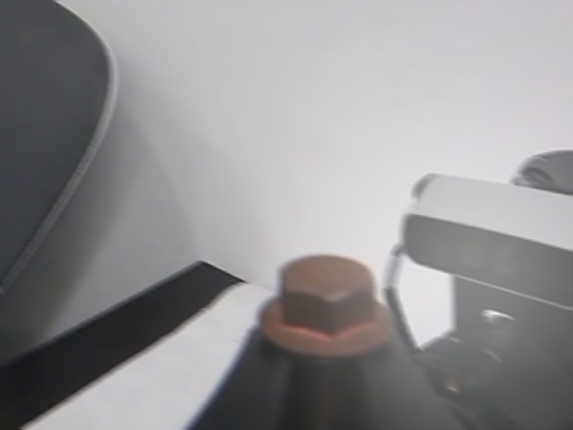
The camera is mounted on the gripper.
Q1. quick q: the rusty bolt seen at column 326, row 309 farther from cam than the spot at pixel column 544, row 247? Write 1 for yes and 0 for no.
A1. 0

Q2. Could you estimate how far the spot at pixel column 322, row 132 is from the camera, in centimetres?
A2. 77.9 centimetres

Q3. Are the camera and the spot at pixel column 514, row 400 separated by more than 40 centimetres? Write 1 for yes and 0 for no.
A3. 0

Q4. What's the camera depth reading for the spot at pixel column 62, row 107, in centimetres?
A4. 76.7 centimetres

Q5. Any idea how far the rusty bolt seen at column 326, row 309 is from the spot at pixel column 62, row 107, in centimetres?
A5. 71.7 centimetres

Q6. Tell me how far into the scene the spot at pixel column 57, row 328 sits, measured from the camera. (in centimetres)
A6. 103.1 centimetres

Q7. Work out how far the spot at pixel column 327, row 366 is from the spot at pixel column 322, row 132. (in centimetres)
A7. 69.0 centimetres

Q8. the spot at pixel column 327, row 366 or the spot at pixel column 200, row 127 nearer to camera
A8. the spot at pixel column 327, row 366

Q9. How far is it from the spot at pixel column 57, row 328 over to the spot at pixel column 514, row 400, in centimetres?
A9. 89.0 centimetres

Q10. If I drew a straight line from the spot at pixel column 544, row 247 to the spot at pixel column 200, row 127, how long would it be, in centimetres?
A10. 67.6 centimetres

